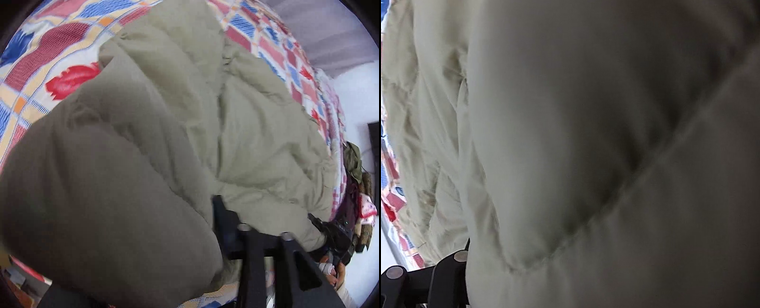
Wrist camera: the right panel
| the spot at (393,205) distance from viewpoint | 69 cm |
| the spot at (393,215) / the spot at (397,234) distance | 9 cm |
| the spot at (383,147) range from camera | 70 cm |
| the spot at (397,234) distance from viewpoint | 71 cm |
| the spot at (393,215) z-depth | 72 cm |
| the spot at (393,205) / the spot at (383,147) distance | 24 cm |
